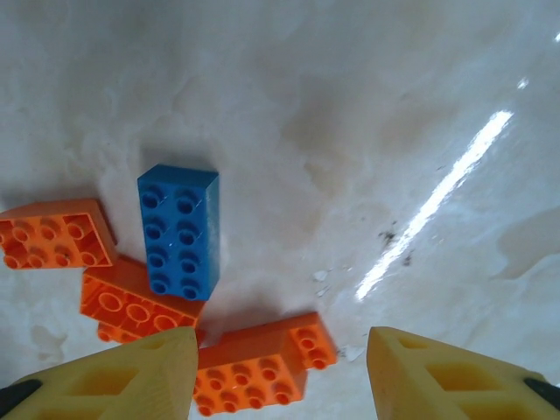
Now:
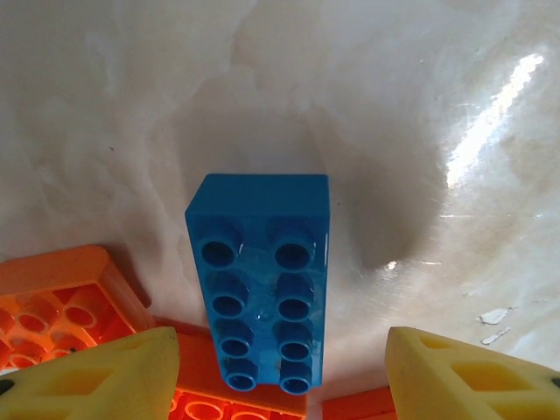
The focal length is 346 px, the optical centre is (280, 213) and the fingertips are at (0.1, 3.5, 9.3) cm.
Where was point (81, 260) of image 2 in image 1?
[81, 204]
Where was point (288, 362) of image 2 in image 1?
[185, 276]
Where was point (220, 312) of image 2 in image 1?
[149, 236]
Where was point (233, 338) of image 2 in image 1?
[155, 254]
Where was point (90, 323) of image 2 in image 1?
[79, 236]
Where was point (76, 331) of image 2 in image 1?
[70, 243]
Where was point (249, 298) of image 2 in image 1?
[165, 231]
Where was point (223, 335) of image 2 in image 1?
[150, 252]
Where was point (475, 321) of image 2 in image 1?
[310, 278]
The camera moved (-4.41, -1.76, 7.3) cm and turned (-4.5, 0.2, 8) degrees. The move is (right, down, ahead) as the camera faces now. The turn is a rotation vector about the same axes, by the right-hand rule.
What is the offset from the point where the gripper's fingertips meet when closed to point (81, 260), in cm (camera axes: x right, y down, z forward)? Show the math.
Match in image 1: (81, 204)
Lens distortion: small
With the camera's turn undone = (81, 204) rotated by (4.5, -0.2, -8) degrees = (78, 205)
Shift in y = 205 − 260 = -55 px
Pixels from centre = 205 − 213 = -8 px
Depth = (focal length × move down − pixels from centre × move ahead) ÷ shift = (346 × (-1.76) − (-8) × 7.3) ÷ (-55) = (-608.96 − (-58.4)) ÷ (-55) = -550.56 ÷ (-55) = 10.0 cm
Right of the camera = (x − centre x) × depth ÷ focal length = (81 − 280) × 10.0 ÷ 346 = -5.8 cm
Down from the camera = (y − centre y) × depth ÷ focal length = (260 − 213) × 10.0 ÷ 346 = 1.4 cm
Offset = (right, down, depth) − fingertips = (-5.8, 1.4, 10.0) − (0.1, 3.5, 9.3) = (-5.9, -2.1, 0.7) cm
Between the fingers? no
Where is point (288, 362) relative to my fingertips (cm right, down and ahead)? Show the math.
Match in image 1: (185, 276)
Lens distortion: small
With the camera's turn undone = (185, 276) rotated by (4.5, -0.2, -8) degrees = (193, 261)
Shift in y = 261 − 362 = -101 px
Pixels from centre = 261 − 213 = 48 px
Depth = (focal length × move down − pixels from centre × move ahead) ÷ shift = (346 × (-1.76) − 48 × 7.3) ÷ (-101) = (-608.96 − 350.4) ÷ (-101) = -959.36 ÷ (-101) = 9.5 cm
Right of the camera = (x − centre x) × depth ÷ focal length = (288 − 280) × 9.5 ÷ 346 = 0.2 cm
Down from the camera = (y − centre y) × depth ÷ focal length = (362 − 213) × 9.5 ÷ 346 = 4.1 cm
Offset = (right, down, depth) − fingertips = (0.2, 4.1, 9.5) − (0.1, 3.5, 9.3) = (0.1, 0.6, 0.2) cm
Between the fingers? yes
